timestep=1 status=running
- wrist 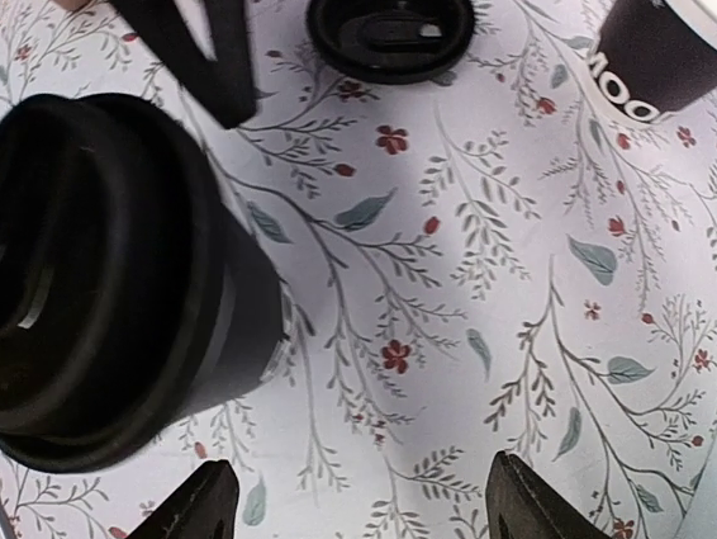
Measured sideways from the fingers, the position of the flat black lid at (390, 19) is 20 millimetres to the right.
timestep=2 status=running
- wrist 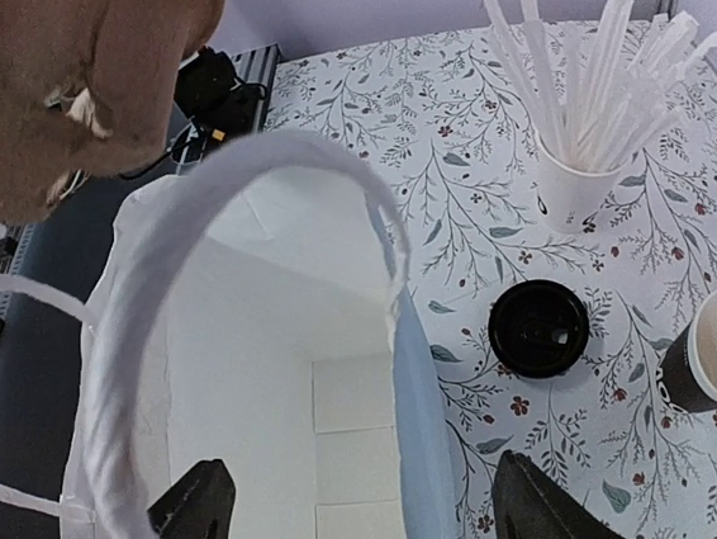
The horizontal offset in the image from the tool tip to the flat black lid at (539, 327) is 166 millimetres to the right.
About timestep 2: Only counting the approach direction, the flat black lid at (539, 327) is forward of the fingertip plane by 238 millimetres.
